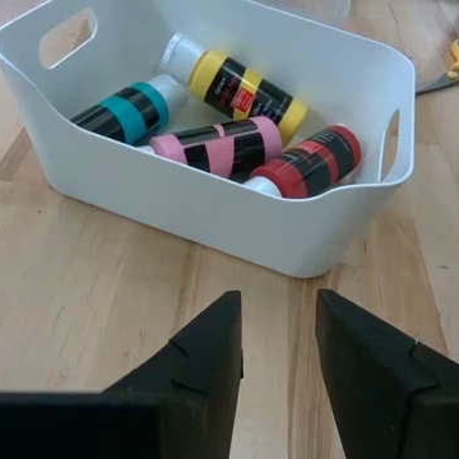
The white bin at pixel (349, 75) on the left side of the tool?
Nope.

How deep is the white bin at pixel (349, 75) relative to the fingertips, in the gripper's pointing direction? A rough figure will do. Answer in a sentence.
The forward offset of the white bin at pixel (349, 75) from the gripper's fingertips along the gripper's pointing direction is 18 cm.

